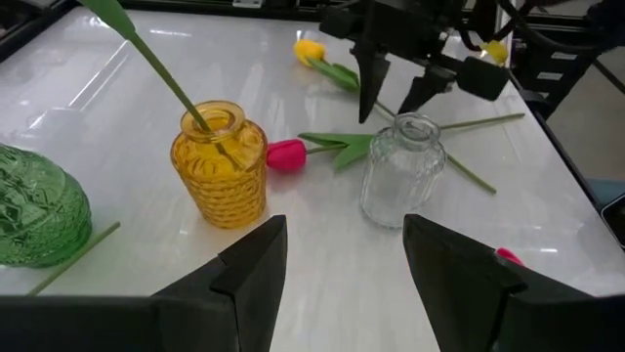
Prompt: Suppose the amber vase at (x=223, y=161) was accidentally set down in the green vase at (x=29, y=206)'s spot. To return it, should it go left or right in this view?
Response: right

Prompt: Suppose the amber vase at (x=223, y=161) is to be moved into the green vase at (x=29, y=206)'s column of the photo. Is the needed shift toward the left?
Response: yes

